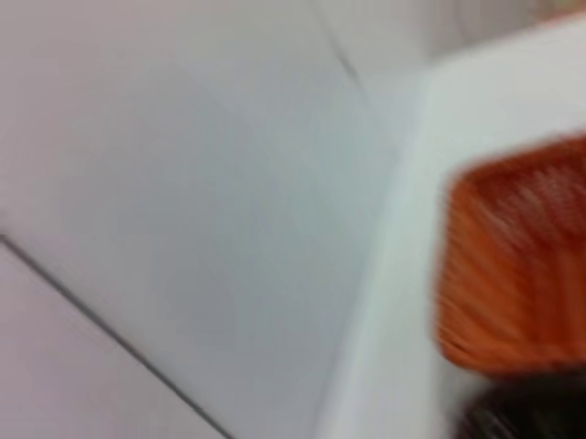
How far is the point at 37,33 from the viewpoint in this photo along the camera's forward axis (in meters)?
0.34

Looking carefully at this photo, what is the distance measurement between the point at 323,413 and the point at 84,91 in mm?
327

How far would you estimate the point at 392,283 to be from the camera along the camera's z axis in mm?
572

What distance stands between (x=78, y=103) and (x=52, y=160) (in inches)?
1.66

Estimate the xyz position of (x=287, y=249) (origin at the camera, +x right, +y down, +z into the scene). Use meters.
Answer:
(0.000, 0.025, 0.501)

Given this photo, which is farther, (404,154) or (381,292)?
(404,154)

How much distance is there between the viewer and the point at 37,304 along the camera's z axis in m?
0.32

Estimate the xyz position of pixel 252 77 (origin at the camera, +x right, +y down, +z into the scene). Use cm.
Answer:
(-3.1, -12.8, 49.3)

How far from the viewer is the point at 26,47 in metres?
0.33

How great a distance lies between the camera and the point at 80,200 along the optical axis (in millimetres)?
343

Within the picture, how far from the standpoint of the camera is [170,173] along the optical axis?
0.40m

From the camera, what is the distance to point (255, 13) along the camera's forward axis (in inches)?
19.90

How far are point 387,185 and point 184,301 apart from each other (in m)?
0.35

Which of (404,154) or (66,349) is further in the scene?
(404,154)

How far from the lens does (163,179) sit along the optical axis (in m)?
0.40

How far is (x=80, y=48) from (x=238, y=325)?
0.23m

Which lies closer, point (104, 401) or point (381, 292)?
point (104, 401)

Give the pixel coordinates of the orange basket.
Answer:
(521,266)
